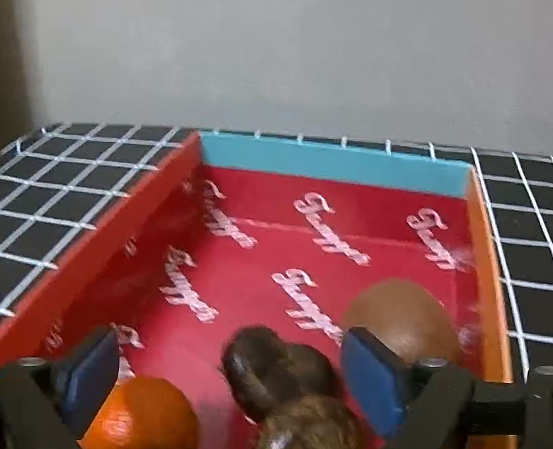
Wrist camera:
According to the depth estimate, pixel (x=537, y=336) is 10 inches from the camera.
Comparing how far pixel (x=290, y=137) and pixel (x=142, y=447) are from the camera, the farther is pixel (x=290, y=137).
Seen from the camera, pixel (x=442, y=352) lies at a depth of 7 inches.
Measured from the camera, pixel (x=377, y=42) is 18 inches away.
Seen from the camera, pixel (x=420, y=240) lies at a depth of 12 inches.
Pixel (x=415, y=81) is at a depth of 18 inches.
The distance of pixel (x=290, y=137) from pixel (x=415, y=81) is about 5 inches.
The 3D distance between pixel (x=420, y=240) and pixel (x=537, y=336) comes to 4 inches.
